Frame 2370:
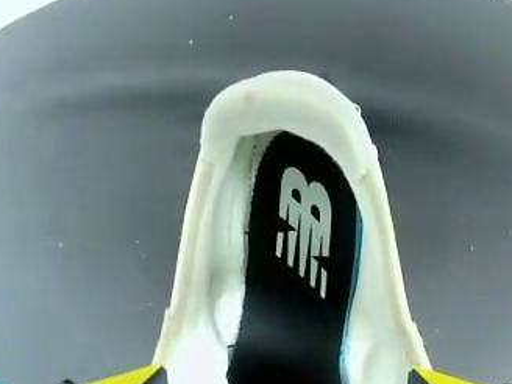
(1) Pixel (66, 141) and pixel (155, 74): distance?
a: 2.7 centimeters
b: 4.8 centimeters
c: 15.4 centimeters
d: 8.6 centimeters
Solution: d
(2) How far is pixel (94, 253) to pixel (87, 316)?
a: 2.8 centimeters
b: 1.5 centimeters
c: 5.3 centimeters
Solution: c
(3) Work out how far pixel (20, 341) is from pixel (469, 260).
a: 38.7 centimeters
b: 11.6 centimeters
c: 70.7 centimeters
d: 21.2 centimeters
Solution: a
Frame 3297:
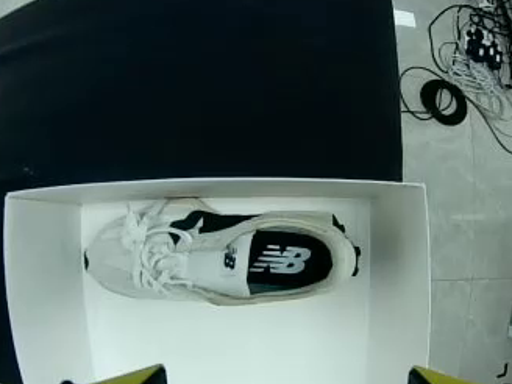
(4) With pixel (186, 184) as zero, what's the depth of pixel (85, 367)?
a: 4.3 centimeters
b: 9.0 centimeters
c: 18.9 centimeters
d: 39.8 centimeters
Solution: b
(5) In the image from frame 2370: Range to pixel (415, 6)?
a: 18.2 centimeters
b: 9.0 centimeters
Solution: a
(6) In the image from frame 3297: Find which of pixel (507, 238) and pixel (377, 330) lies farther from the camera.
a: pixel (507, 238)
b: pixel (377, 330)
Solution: a
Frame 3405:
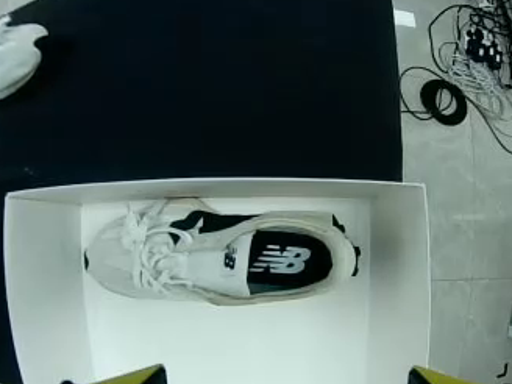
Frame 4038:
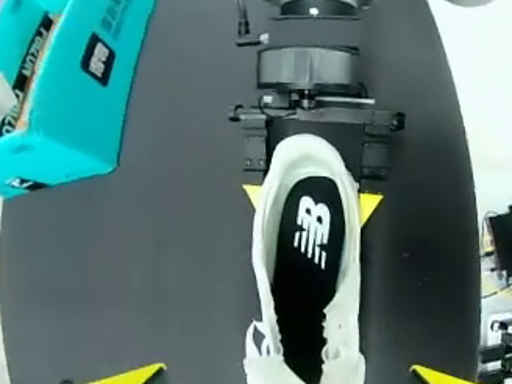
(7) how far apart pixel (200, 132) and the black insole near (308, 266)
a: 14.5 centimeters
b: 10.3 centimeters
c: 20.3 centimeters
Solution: c
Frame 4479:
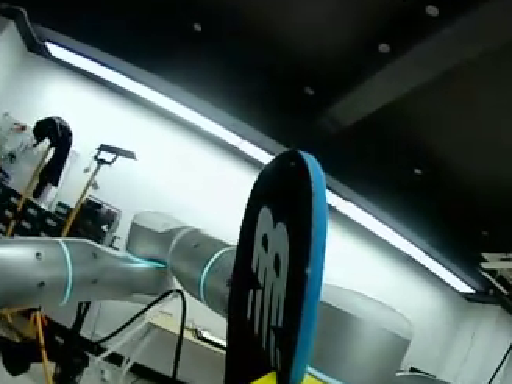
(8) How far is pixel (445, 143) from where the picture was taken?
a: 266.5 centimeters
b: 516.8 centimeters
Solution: a
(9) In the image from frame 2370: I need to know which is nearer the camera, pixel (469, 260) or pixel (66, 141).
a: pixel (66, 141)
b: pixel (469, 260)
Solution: b
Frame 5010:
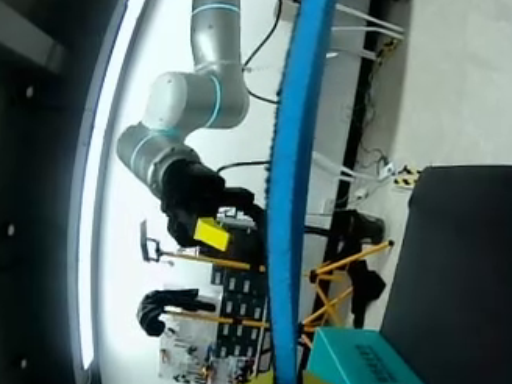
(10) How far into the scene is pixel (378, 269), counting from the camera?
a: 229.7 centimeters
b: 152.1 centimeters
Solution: a
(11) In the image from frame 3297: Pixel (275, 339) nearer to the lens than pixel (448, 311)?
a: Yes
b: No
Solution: a
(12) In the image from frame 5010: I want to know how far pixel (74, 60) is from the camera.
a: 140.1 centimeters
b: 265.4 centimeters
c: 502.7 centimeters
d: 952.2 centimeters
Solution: b
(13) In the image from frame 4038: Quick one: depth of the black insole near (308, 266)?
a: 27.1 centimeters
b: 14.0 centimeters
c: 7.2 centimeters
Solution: a
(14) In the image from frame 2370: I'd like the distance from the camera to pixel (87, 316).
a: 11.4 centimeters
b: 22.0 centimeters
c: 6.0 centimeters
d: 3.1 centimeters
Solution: b
